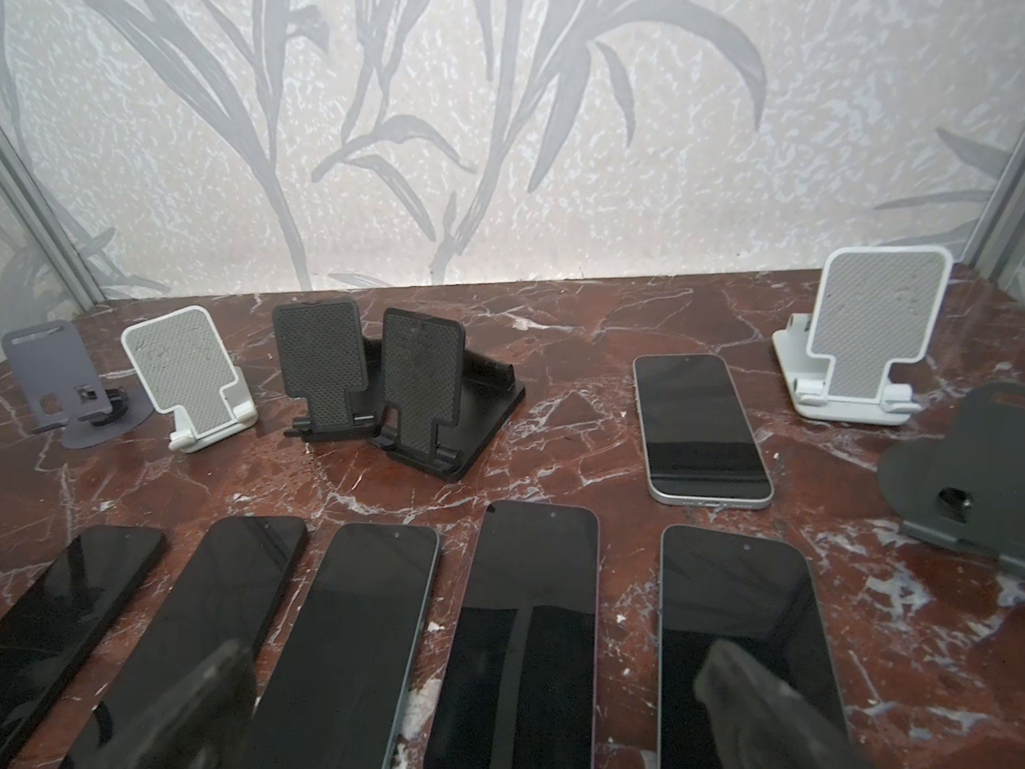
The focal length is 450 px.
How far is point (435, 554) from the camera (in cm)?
27.2
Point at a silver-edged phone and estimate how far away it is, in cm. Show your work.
Location: (700, 422)
Opposite edges: (643, 440), (748, 425)
Span in pixels = sqrt((748 - 643)^2 + (440 - 425)^2) = 106 px
True span: about 7.4 cm
Depth = focal length * true span / span in pixels = 450 * 7.4 / 106 = 31.4 cm
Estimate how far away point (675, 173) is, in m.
0.50
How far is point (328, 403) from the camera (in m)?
0.36
